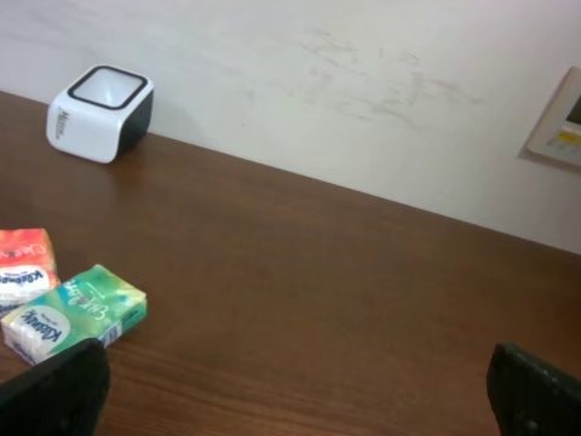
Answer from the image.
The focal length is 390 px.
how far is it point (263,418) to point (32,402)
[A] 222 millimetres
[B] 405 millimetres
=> A
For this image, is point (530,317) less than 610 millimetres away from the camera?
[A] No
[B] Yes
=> B
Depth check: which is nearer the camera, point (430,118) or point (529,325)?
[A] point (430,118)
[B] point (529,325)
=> B
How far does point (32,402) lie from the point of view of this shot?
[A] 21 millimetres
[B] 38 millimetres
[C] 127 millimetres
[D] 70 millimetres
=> D
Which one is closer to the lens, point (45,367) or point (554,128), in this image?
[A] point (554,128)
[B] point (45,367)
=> B
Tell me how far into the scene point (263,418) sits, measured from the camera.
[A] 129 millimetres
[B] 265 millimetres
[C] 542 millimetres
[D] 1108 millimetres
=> B
